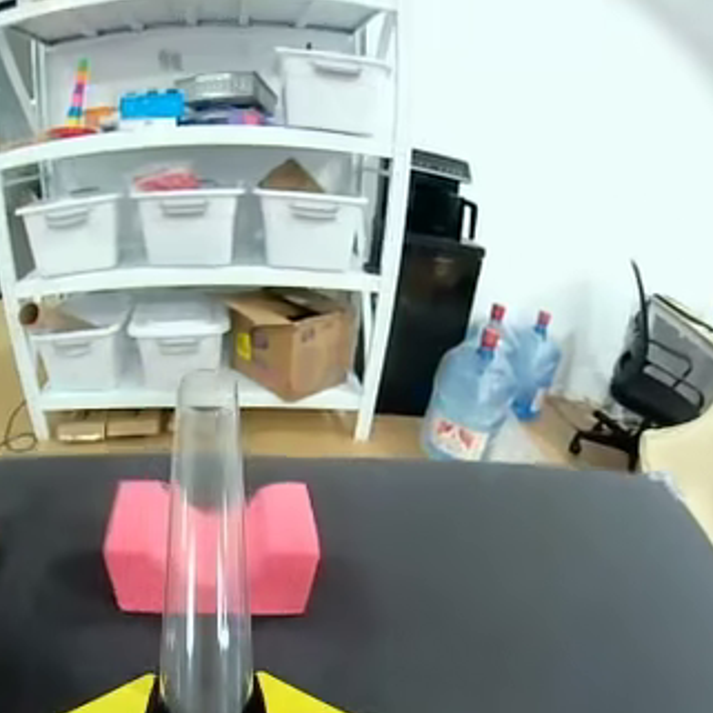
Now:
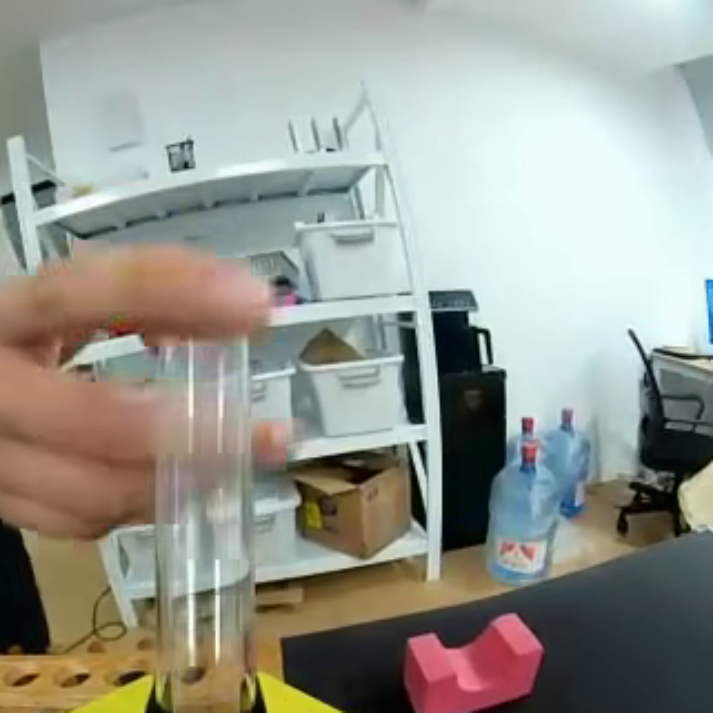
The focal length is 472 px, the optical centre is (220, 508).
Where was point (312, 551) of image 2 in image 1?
[234, 382]
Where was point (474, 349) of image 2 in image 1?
[456, 219]
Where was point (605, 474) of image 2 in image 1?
[570, 391]
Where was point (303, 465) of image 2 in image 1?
[240, 292]
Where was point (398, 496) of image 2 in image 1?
[337, 344]
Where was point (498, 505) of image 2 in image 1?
[444, 380]
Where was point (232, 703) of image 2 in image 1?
moved
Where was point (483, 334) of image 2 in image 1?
[469, 207]
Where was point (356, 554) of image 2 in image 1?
[281, 393]
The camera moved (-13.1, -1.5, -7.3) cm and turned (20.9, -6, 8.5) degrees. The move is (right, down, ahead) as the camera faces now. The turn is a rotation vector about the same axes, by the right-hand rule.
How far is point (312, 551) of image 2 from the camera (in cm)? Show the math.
In image 1: (234, 382)
Lens distortion: small
Without the rotation = (234, 382) rotated by (-20.9, 6, -8.5) degrees = (277, 552)
Disparity in x = 277 - 312 = -35 px
Pixels from centre = 277 - 220 = 57 px
Depth = (focal length · move right - pixels from centre · move ahead) / disparity = (472 · (-13.1) - 57 · (-7.3)) / (-35) = (-6183.2 - (-416.1)) / (-35) = -5767.1 / (-35) = 164.8 cm
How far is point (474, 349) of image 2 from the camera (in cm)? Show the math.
In image 1: (456, 219)
Lens distortion: too large to triangulate
Depth by eye ≈ 152.6 cm
